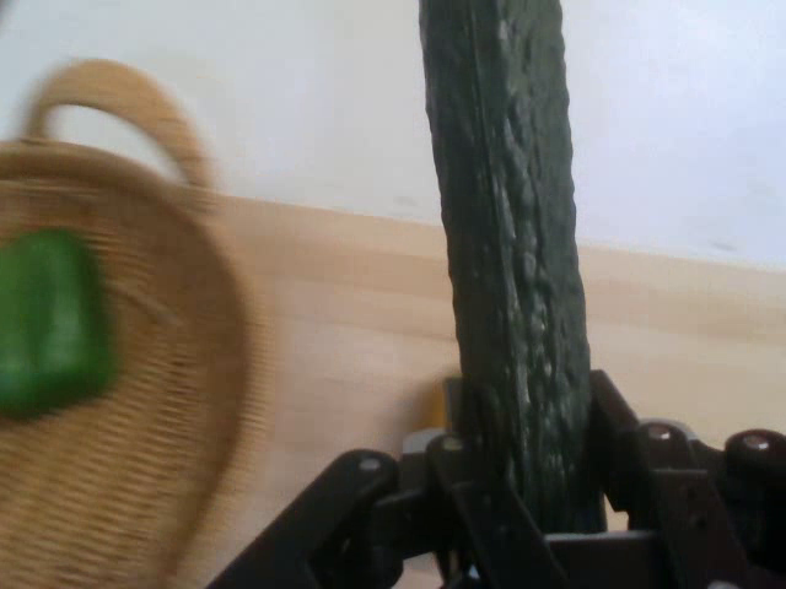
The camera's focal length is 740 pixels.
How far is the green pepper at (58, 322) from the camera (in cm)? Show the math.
Actual size: about 8.6 cm
Edges: (58, 230), (58, 408)
Size in the image = 408 - 230 = 178 px
Depth = focal length * actual size / size in the image = 740 * 8.6 / 178 = 35.8 cm
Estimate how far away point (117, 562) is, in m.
0.336
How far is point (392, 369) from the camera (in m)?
0.395
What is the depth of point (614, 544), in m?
0.111
